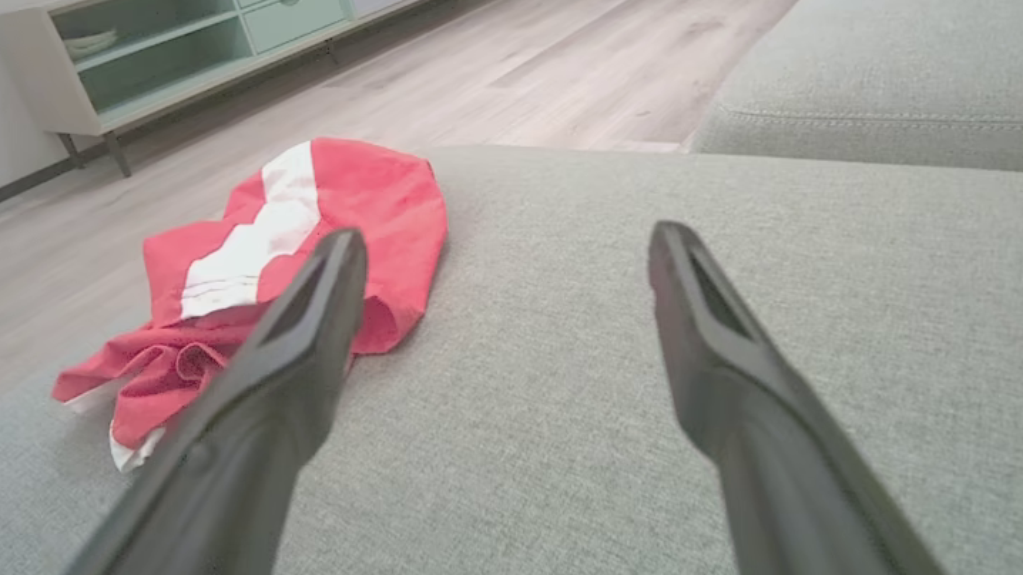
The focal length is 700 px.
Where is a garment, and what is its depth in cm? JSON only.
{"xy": [342, 182], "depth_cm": 46.9}
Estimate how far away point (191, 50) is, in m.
2.25
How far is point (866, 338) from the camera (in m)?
0.26
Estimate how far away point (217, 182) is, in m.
1.80
